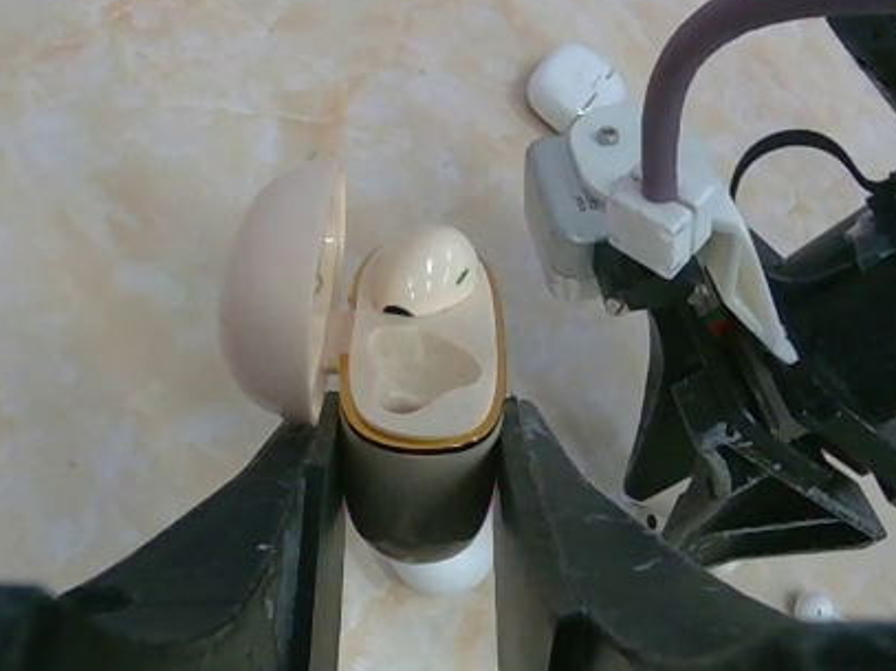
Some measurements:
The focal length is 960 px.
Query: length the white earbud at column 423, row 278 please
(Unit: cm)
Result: 1.7 centimeters
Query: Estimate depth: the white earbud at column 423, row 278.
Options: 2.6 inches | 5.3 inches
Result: 5.3 inches
